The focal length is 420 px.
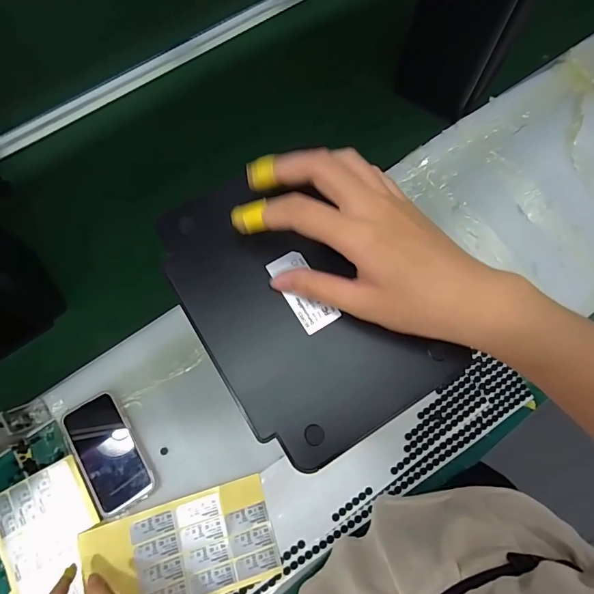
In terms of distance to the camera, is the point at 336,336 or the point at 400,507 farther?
the point at 400,507

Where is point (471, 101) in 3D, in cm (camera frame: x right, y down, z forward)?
(29.9, -33.6, 71.4)

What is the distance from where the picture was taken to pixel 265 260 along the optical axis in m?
0.274

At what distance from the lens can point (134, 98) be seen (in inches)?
32.24

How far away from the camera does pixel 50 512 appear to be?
53.9cm

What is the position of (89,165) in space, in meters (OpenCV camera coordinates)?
(-0.406, -0.257, 0.813)

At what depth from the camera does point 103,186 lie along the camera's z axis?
0.842 m

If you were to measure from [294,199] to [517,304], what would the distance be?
14.2cm

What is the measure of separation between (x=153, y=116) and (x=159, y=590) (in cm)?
81.1

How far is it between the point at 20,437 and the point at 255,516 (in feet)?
1.082

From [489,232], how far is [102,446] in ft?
2.144

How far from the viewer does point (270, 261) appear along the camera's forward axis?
274mm

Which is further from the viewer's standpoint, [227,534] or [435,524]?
[227,534]

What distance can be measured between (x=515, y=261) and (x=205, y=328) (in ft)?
1.880

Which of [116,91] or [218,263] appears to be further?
[116,91]

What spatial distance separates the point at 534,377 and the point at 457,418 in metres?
0.351

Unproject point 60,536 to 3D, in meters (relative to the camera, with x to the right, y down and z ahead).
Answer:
(-0.302, 0.307, 0.532)

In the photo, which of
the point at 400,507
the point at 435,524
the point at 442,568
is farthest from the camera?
the point at 400,507

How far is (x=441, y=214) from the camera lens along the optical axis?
689mm

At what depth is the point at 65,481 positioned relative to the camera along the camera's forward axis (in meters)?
0.548

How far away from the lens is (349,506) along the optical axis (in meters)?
0.546

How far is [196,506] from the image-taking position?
1.732ft

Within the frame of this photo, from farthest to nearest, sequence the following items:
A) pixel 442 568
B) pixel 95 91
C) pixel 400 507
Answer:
pixel 95 91 → pixel 400 507 → pixel 442 568
